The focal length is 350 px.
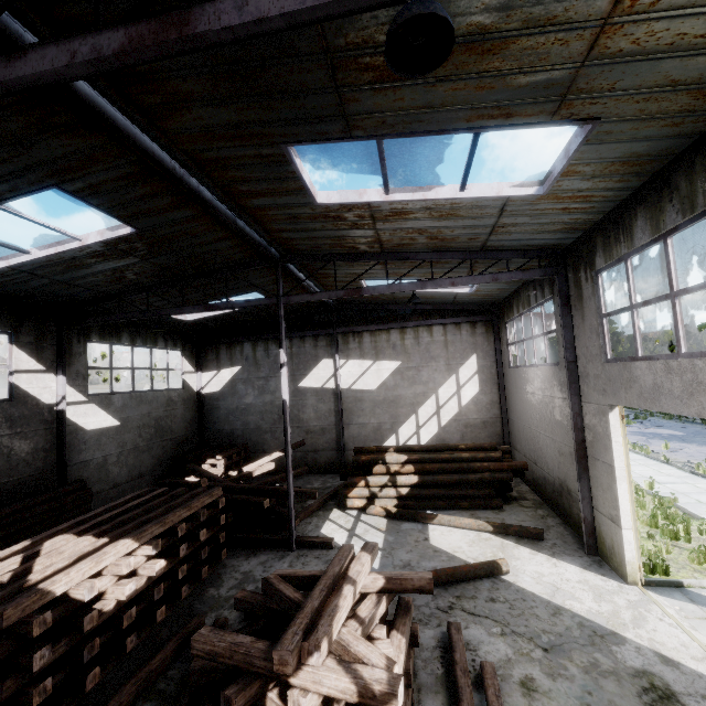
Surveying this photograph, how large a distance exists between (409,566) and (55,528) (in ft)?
26.6

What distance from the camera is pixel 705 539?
31.1 feet

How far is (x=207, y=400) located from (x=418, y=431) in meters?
11.5

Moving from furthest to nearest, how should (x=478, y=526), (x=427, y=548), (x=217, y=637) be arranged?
(x=478, y=526), (x=427, y=548), (x=217, y=637)

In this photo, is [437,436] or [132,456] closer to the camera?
[132,456]

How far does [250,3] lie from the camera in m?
2.34

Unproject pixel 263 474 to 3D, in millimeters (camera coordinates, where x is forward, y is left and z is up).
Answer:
(18688, 4759, -6453)

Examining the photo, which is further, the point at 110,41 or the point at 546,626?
the point at 546,626

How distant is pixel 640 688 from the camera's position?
5.21 metres

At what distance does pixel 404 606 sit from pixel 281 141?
786cm

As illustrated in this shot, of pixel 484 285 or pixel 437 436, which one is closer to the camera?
pixel 484 285

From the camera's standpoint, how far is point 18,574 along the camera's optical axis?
579cm

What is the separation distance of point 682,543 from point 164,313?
16.2 metres

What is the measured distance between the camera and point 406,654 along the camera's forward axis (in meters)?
5.56

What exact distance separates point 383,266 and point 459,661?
9.81 meters

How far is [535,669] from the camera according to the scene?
567 centimetres

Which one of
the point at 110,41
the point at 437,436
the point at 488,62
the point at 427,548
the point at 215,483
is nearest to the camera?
the point at 110,41

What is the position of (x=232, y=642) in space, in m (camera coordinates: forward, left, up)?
(4.35, 1.49, -3.57)

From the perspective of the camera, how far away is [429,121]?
4.88 meters

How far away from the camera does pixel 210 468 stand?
53.3 ft

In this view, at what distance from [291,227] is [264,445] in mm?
13256

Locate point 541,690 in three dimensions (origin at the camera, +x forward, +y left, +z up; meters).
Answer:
(5.30, -2.82, -5.06)

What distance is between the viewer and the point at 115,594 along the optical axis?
6.39 m
